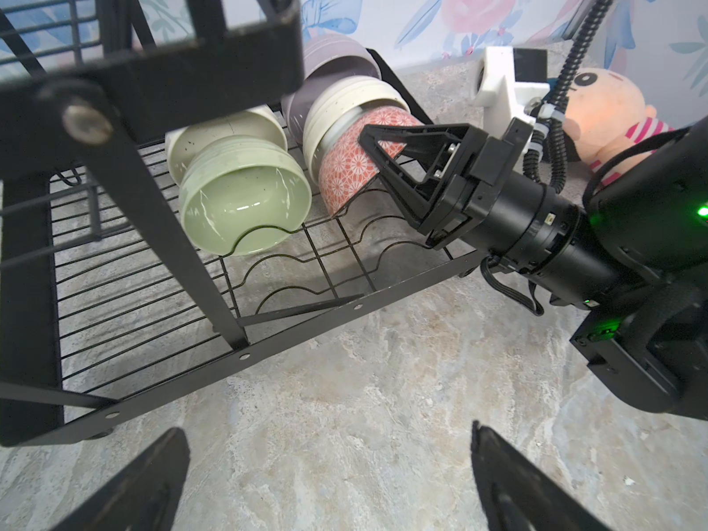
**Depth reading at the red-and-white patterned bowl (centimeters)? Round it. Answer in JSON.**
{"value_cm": 25}

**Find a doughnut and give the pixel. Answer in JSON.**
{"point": null}

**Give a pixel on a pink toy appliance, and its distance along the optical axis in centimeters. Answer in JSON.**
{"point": null, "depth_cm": null}

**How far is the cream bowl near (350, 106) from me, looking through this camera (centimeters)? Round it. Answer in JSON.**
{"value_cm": 26}

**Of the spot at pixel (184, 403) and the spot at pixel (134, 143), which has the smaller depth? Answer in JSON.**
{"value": "spot at pixel (134, 143)"}

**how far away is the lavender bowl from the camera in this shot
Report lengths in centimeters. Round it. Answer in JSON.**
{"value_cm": 29}

